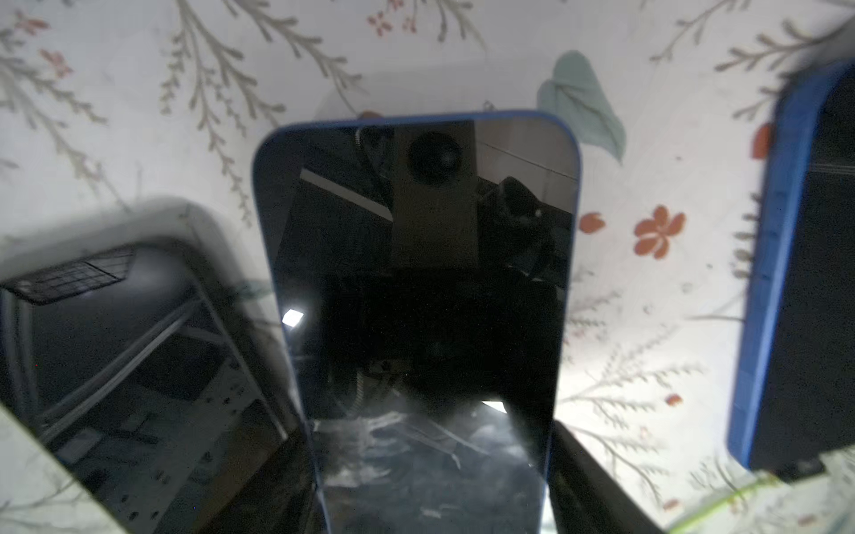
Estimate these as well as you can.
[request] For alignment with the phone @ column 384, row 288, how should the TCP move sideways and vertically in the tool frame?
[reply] 0.4in to the left and 2.0in up to line up with the phone @ column 384, row 288.
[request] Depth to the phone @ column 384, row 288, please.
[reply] About 2.9in from the camera.
